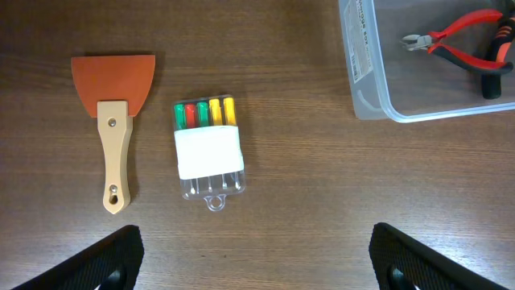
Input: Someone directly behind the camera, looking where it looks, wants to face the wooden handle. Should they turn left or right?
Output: Left.
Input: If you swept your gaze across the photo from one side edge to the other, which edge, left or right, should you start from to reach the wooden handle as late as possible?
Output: Right.
